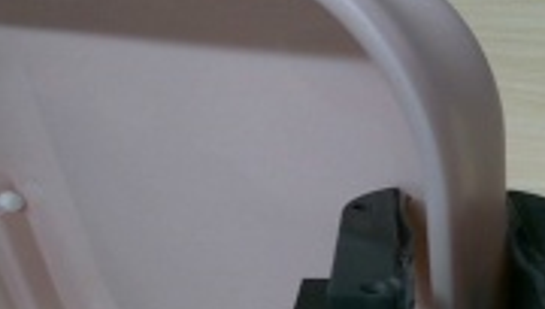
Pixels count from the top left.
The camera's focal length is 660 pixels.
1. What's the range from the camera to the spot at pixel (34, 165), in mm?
I'd say 236mm.
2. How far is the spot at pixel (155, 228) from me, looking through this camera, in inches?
Roughly 8.3in.
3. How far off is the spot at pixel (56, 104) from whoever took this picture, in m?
0.213m, roughly.
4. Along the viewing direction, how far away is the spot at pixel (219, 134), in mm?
Its depth is about 172mm.
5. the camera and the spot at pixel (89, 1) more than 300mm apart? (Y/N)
N
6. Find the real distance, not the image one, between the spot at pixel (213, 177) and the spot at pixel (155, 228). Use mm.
I get 40mm.
